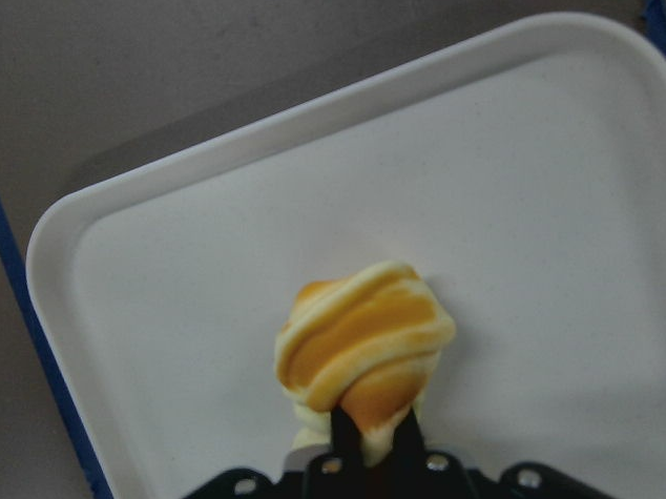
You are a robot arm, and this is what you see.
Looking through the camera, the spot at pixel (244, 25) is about 15.8 cm away.
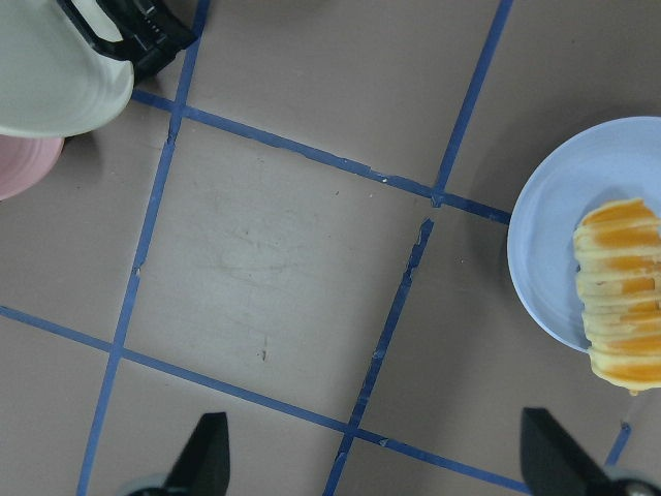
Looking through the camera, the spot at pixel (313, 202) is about 42.4 cm away.
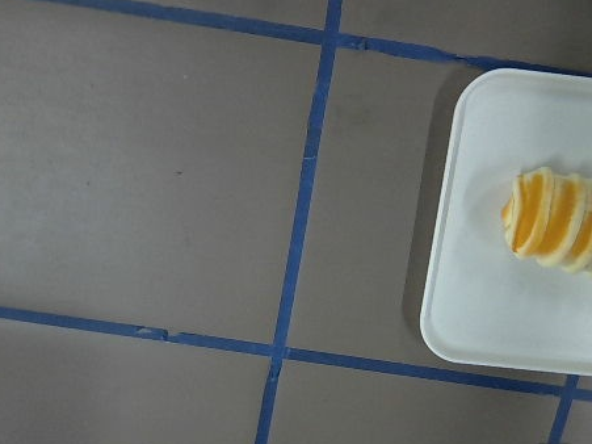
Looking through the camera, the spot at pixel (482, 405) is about 48.4 cm away.
